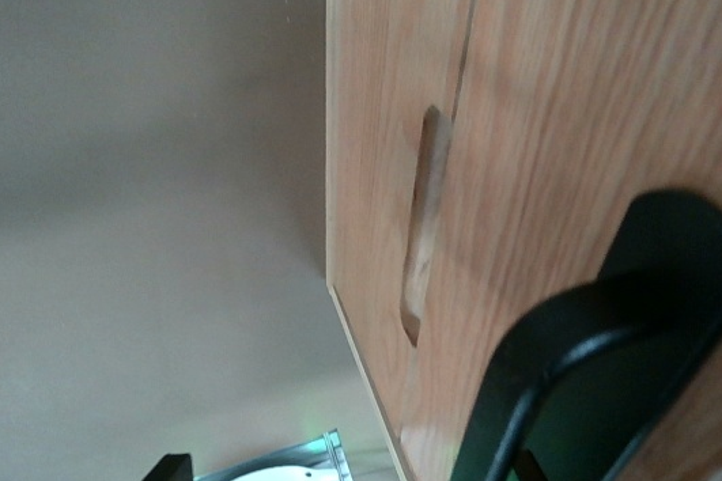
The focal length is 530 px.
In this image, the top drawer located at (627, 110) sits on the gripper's right.
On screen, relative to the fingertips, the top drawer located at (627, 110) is higher.
